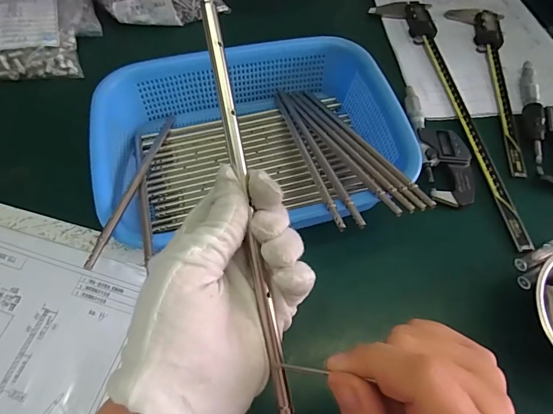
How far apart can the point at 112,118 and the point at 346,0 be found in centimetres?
42.0

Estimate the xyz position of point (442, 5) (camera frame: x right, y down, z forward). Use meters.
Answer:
(0.237, -0.286, 0.542)

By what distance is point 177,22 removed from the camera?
508mm

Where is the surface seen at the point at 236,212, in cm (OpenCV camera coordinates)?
(-1.9, 0.2, 17.8)

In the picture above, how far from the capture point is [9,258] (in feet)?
1.173

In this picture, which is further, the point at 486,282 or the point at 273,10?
the point at 273,10

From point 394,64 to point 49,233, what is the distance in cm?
44.9

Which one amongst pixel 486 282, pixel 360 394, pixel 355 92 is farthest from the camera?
pixel 355 92

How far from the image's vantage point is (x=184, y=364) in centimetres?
14.8

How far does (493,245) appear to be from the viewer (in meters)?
0.383

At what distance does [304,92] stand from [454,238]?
0.769ft

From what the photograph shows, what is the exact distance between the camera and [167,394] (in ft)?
0.472

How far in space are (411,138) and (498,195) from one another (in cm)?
13.0

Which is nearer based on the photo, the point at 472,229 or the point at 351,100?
the point at 472,229

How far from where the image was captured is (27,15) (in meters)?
0.449

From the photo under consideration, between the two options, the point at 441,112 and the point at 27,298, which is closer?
the point at 27,298

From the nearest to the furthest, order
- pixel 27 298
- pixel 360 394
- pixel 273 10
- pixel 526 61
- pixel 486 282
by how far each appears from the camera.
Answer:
pixel 360 394, pixel 27 298, pixel 486 282, pixel 526 61, pixel 273 10

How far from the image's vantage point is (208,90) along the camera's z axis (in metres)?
0.432

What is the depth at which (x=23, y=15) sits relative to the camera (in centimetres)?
44.7

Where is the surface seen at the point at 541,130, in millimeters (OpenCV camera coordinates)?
(299, -86, 430)

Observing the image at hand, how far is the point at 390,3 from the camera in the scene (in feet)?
1.764

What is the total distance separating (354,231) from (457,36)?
1.093ft

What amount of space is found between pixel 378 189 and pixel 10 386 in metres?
0.337
